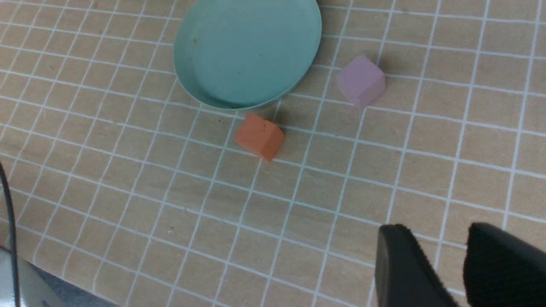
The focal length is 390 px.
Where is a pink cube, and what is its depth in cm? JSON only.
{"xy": [361, 78], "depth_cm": 38.4}
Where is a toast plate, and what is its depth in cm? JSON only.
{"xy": [247, 41], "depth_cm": 47.7}
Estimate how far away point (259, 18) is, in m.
0.482
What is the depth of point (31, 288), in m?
0.482
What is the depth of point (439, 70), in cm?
40.0
